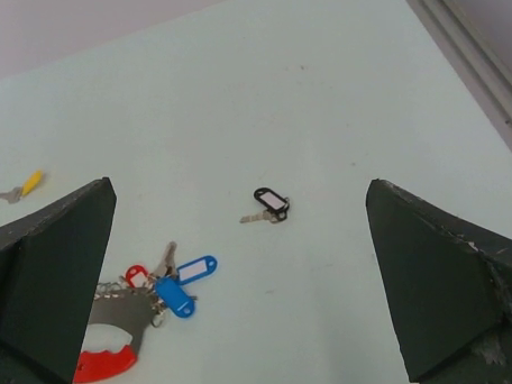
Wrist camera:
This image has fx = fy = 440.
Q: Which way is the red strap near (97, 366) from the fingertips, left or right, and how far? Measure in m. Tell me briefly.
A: Maybe 0.140 meters to the left.
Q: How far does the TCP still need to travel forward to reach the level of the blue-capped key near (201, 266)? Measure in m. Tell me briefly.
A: 0.106 meters in the pointing direction.
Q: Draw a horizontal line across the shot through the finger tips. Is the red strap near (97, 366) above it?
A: No.
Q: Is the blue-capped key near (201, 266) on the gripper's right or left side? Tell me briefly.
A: Left, that's it.
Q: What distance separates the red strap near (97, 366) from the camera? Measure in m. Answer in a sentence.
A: Its depth is about 0.421 meters.
